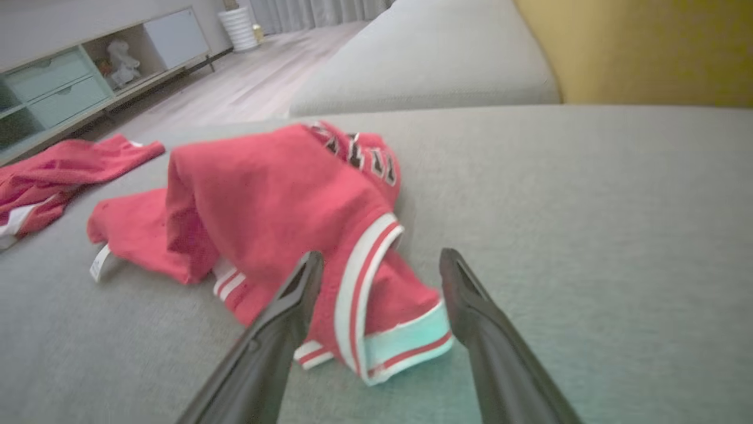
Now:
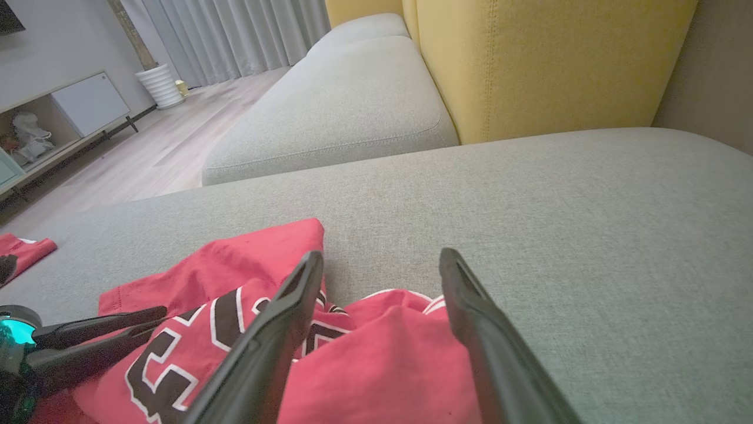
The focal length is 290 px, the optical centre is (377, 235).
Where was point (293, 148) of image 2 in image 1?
[384, 92]
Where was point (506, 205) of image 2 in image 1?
[642, 163]
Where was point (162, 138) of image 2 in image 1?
[237, 80]
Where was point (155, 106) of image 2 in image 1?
[231, 48]
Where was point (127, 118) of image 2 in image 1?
[206, 56]
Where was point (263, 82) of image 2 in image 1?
[337, 35]
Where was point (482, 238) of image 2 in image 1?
[617, 189]
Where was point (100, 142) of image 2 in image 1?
[180, 77]
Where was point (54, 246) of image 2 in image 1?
[163, 149]
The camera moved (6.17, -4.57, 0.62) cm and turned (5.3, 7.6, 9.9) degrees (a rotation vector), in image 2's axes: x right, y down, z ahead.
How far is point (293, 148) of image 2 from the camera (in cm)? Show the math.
Match in image 1: (384, 92)
Lens distortion: small
Without the rotation = (384, 92) rotated by (-5.3, -7.6, -9.9) degrees = (324, 127)
Shift in x = 324 - 293 = 31 px
Pixels from centre = 324 - 377 = -53 px
Depth = (focal length · move right - pixels from centre · move ahead) / shift = (290 · 6.17 - (-53) · 0.62) / 31 = (1789.3 - (-32.86)) / 31 = 1822.16 / 31 = 58.8 cm
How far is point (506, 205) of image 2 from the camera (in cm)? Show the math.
Match in image 1: (642, 163)
Lens distortion: too large to triangulate
Depth ≈ 26.9 cm
